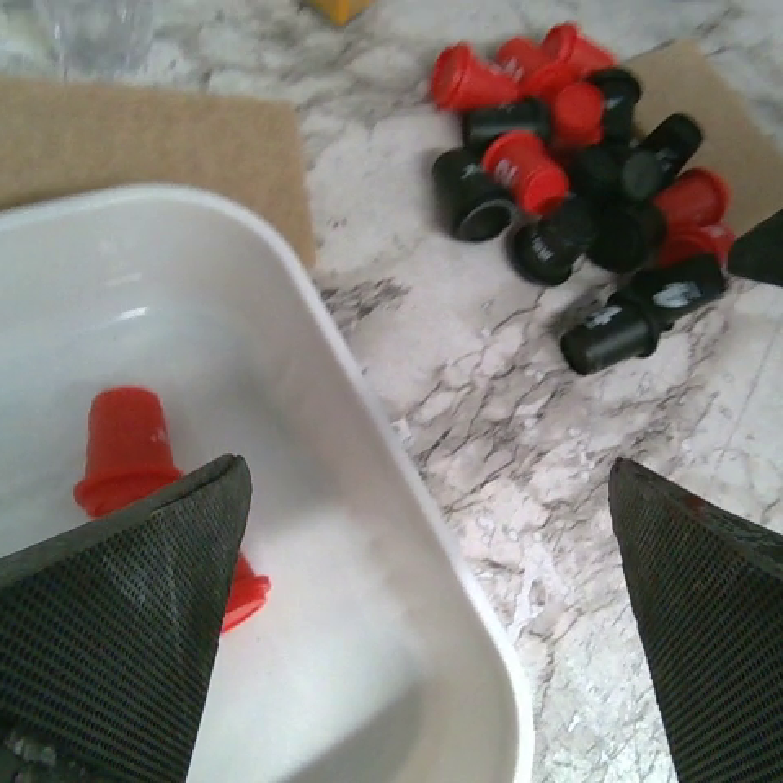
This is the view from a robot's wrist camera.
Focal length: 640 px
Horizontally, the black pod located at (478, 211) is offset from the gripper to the right.
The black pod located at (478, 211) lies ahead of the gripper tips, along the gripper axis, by 18 cm.
